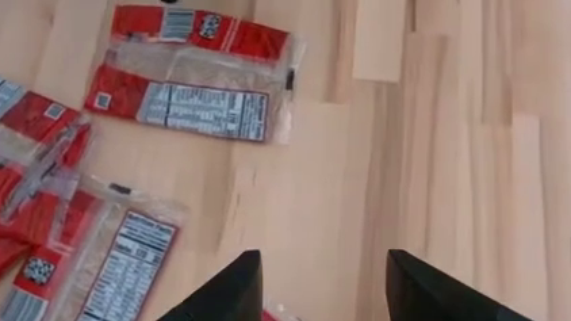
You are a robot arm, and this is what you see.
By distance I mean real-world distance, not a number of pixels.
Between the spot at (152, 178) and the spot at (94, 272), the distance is 8.6 cm.
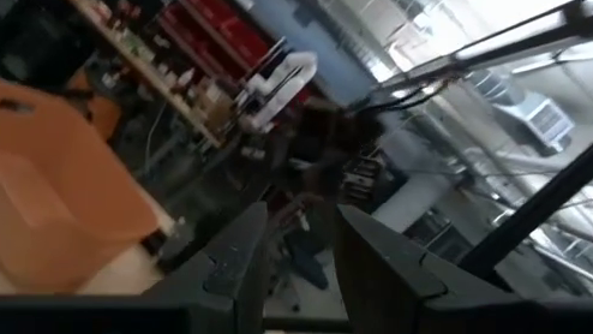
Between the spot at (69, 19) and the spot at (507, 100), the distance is 412.6 cm.
